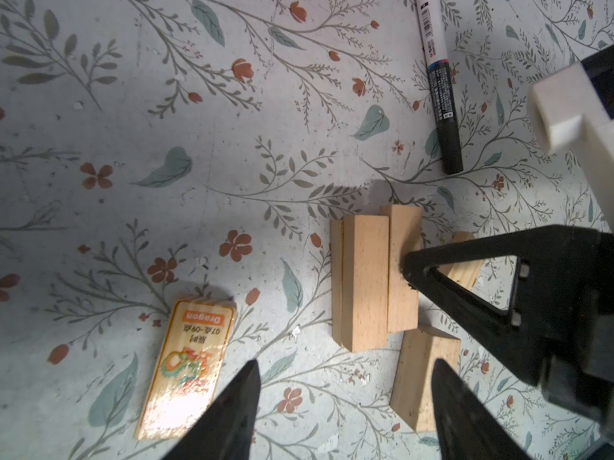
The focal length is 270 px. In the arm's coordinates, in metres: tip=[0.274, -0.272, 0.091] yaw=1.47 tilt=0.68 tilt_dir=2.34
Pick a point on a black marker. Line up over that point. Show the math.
Black marker: pixel (441, 94)
Where the gripper would land: (283, 317)
Error right in the image ~ 0.120 m
Error up in the image ~ 0.149 m
Image right, in the arm's axes = (cos(yaw), sin(yaw)) = (cos(1.47), sin(1.47)) = (0.101, 0.995)
Image up, in the arm's axes = (-sin(yaw), cos(yaw)) = (-0.995, 0.101)
Move = error right * image right + error up * image up = 0.120 * (0.101, 0.995) + 0.149 * (-0.995, 0.101) = (-0.136, 0.134) m
Goal = tip + move = (0.274, -0.272) + (-0.136, 0.134) = (0.138, -0.138) m
Length of the move = sqrt((-0.136)**2 + 0.134**2) = 0.191 m
Lined up already (within 0.02 m)? 0.191 >= 0.02, so no
